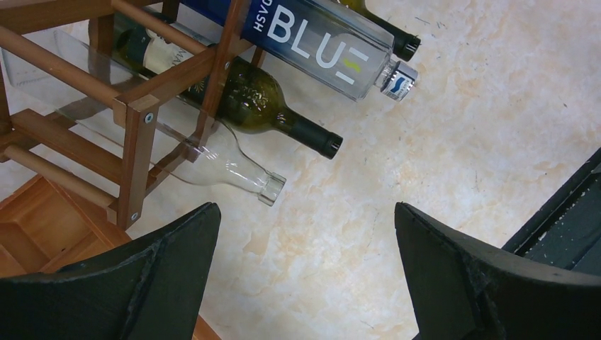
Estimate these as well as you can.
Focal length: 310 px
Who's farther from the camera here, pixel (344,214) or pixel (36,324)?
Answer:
pixel (344,214)
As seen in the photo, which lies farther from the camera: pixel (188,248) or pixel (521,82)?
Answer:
pixel (521,82)
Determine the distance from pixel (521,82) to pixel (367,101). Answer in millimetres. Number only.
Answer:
250
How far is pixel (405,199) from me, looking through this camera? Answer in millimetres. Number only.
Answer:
440
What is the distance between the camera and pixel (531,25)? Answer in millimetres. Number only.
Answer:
482
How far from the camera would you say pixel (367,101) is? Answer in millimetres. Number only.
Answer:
447
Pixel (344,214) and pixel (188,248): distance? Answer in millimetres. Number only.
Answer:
337
